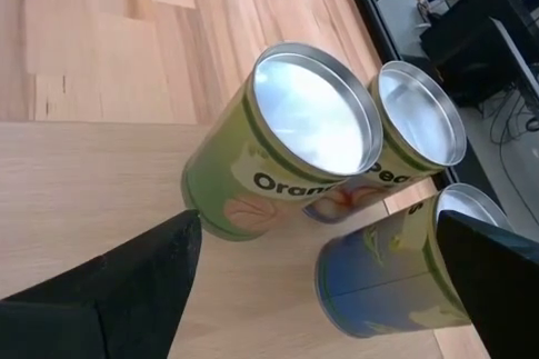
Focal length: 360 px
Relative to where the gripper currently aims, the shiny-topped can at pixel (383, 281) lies 4 cm right and 7 cm down.
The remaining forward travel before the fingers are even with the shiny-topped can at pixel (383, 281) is 6 cm.
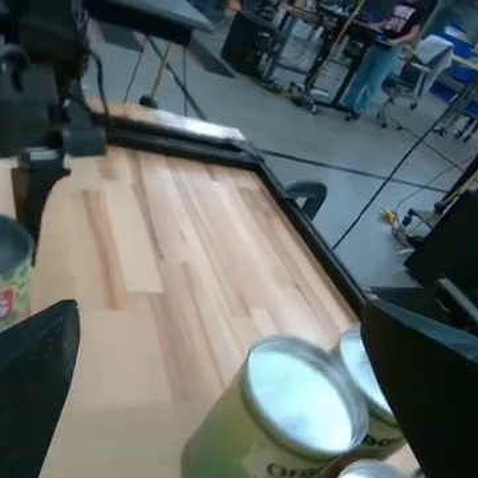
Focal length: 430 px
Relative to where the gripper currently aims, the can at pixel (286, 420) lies 4 cm right and 9 cm down.
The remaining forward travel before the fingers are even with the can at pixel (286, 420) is 6 cm.
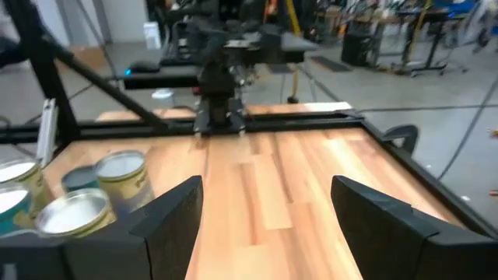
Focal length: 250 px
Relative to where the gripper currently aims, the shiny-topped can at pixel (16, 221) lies 27 cm left and 13 cm down.
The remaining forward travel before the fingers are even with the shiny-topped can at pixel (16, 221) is 14 cm.
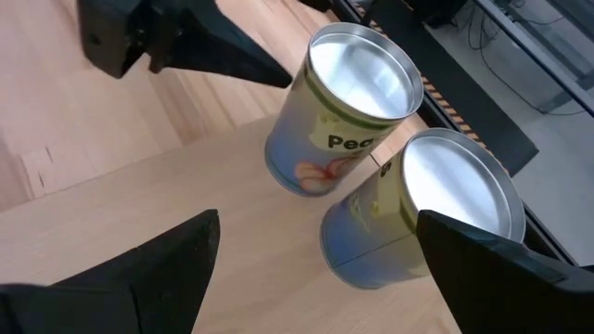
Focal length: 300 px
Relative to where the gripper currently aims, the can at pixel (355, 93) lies 2 cm right and 4 cm up.
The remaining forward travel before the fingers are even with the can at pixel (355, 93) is 6 cm.
